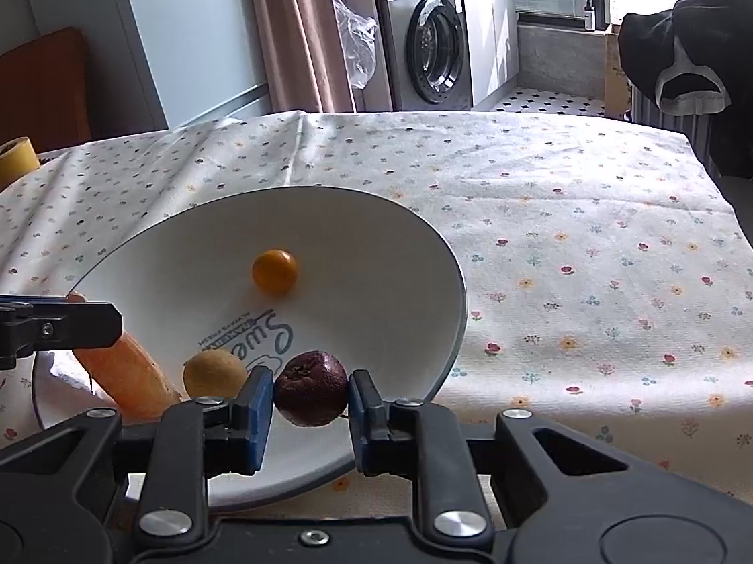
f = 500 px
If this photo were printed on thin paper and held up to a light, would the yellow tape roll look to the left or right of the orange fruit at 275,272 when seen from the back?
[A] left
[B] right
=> [B]
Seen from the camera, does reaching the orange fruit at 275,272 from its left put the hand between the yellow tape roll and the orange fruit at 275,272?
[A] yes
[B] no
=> [A]
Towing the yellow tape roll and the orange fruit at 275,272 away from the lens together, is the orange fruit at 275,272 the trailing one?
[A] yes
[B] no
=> [A]
